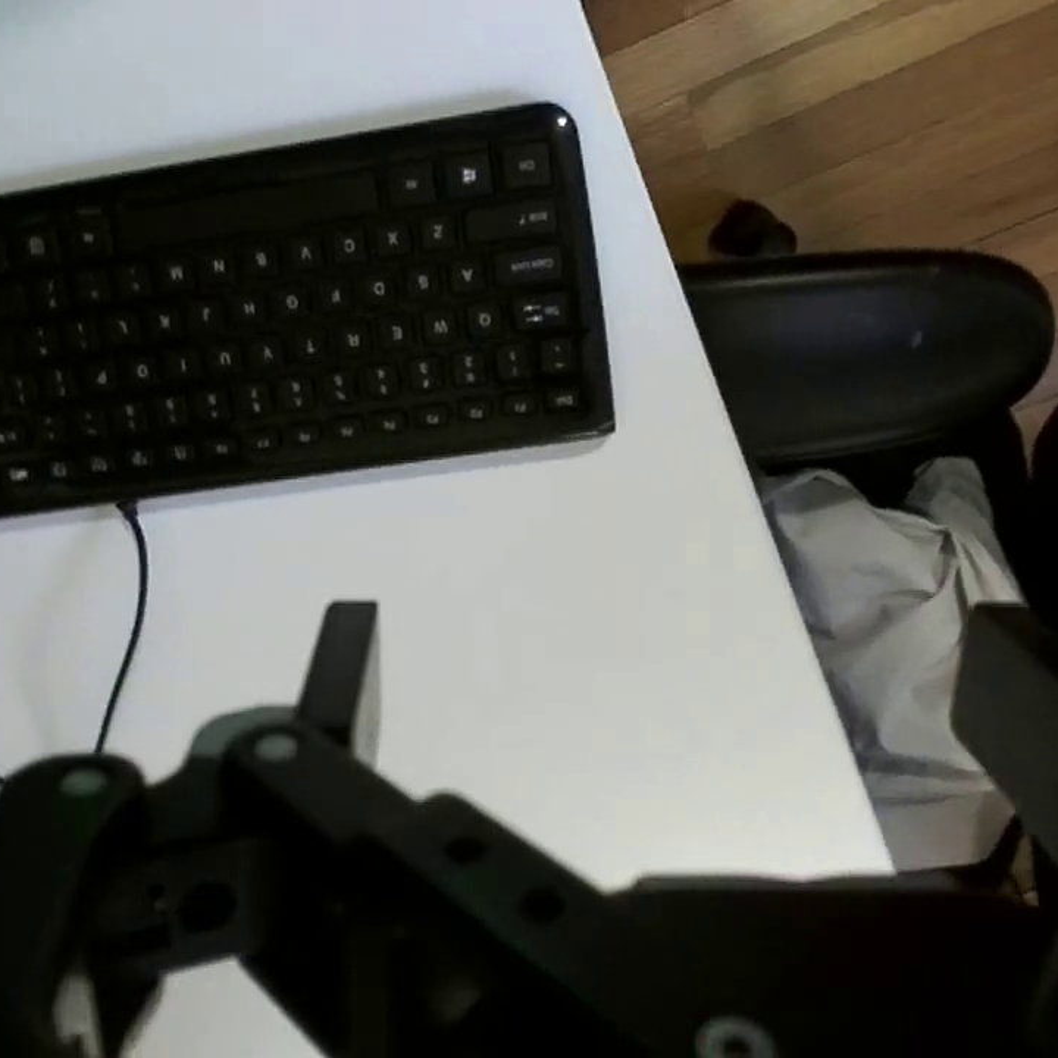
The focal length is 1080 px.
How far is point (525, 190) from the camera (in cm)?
43.1
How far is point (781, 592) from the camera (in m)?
0.481
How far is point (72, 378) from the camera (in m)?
0.467
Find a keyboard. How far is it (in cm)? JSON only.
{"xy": [297, 310], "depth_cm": 44.9}
